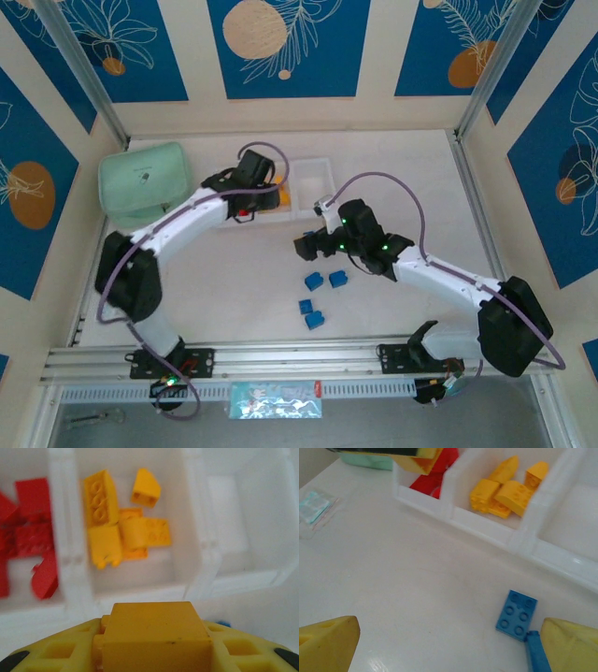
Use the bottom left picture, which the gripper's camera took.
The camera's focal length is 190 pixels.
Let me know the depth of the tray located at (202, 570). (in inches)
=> approximately 7 inches
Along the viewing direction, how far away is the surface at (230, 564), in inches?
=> approximately 10 inches
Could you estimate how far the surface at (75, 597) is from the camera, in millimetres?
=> approximately 162 millimetres
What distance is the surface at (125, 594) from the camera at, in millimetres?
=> approximately 188 millimetres
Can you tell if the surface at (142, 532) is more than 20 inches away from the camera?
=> no
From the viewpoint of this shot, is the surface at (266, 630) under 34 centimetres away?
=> yes
